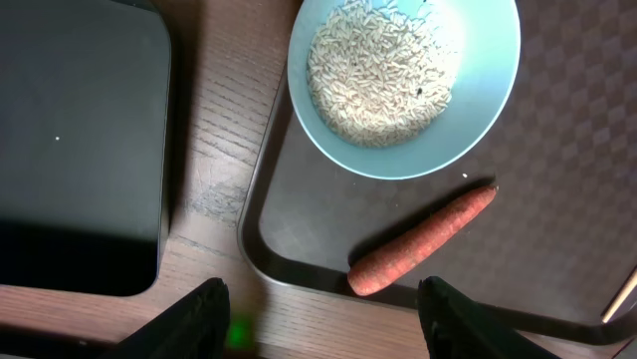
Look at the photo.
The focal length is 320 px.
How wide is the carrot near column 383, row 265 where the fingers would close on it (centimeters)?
about 2.2 centimeters
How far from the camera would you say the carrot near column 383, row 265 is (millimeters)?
about 242 millimeters
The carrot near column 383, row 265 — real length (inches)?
about 5.0 inches
